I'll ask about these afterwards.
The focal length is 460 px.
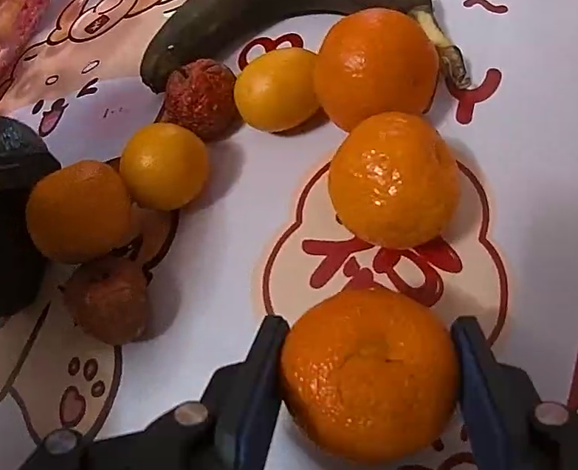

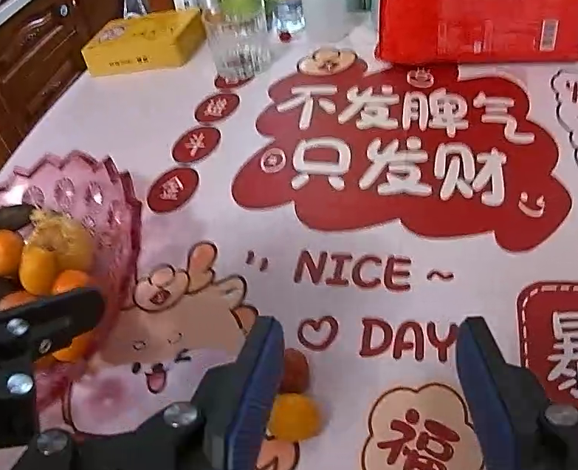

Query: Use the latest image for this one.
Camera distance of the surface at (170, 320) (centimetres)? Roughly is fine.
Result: Approximately 36 centimetres
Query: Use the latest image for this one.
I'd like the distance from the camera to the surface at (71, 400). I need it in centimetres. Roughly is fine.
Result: Approximately 32 centimetres
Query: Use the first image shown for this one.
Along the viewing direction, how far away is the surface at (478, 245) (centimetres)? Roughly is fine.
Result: Approximately 14 centimetres
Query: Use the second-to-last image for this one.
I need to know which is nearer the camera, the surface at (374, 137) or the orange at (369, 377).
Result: The orange at (369, 377)
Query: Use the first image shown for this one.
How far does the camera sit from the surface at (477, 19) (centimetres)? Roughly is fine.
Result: Approximately 18 centimetres
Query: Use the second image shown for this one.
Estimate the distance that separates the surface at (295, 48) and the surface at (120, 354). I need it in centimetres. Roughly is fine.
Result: Approximately 46 centimetres
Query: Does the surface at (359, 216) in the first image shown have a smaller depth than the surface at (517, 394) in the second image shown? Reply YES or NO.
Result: NO
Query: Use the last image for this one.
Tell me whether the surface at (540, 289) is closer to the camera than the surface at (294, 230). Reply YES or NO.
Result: YES
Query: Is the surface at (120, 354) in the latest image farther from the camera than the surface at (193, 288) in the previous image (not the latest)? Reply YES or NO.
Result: YES
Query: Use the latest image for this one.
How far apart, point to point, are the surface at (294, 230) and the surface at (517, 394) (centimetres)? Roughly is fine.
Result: Approximately 32 centimetres
